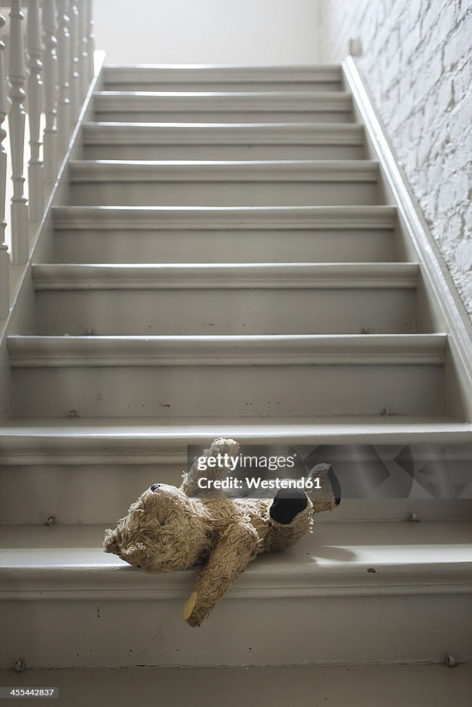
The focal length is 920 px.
> how far the spot at (229, 566) from the stair step at (228, 377)
Round it.
2 ft.
> Estimate the distance that separates the spot at (87, 174) and the spot at (340, 404). Round it.
3 ft.
> Camera distance of the stair step at (228, 377)? Round it.
6 ft.
> From where the camera is, is the stair tread at (227, 348) the more distant one compared to the teddy bear? (yes/no)
Yes.
> Work out how far the spot at (276, 404) is from the camera's viewpoint. Round it.
6 ft.
> In this picture, how far from the camera is the spot at (87, 174)? Round it.
8 ft.
> The spot at (340, 404) is how far from the camera? Round it.
6 ft.
